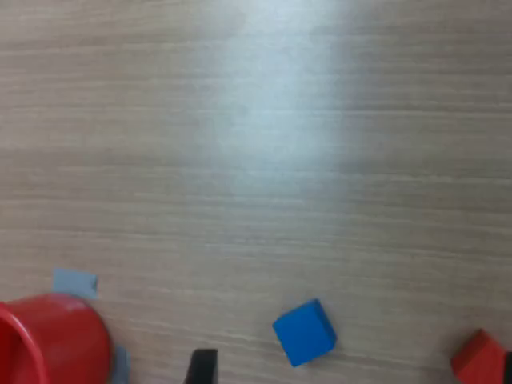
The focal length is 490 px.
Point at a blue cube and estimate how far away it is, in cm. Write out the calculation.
Position in the image: (305, 331)
Edges: (293, 309), (317, 356)
Size in the image = √((317 - 293)² + (356 - 309)²) = 53 px
Actual size ≈ 2.7 cm
Distance = focal length × actual size / size in the image = 490 × 2.7 / 53 = 25.0 cm
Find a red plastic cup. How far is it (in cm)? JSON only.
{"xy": [54, 336], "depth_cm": 26.8}
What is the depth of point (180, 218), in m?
0.315
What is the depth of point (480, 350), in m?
0.243
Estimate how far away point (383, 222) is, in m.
0.282
